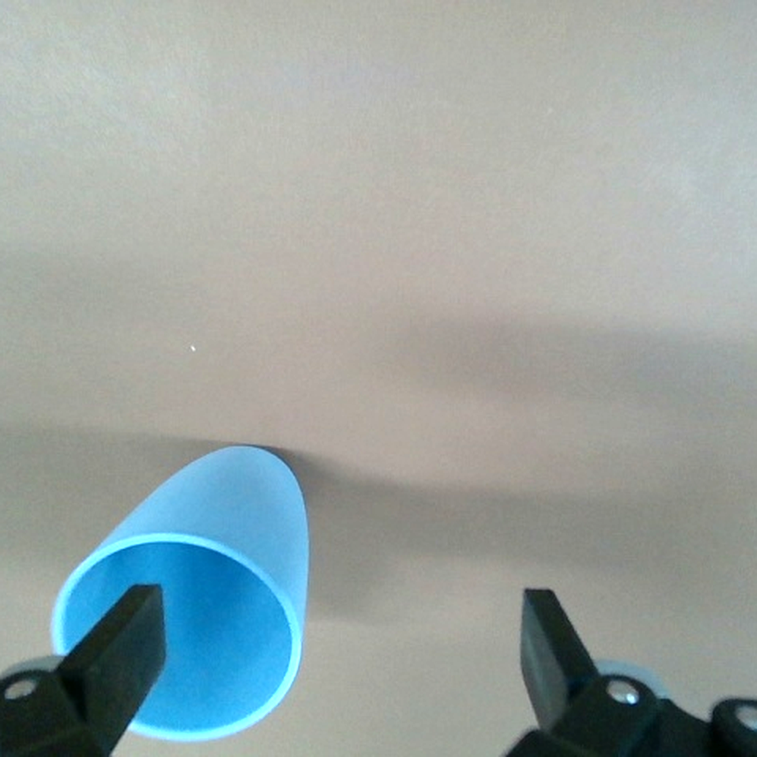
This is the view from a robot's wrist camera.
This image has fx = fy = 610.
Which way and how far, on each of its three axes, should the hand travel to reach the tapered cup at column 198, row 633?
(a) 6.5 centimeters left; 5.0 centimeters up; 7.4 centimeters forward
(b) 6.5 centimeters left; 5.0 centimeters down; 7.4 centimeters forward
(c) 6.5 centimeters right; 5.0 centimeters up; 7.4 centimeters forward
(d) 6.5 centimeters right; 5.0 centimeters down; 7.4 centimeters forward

b

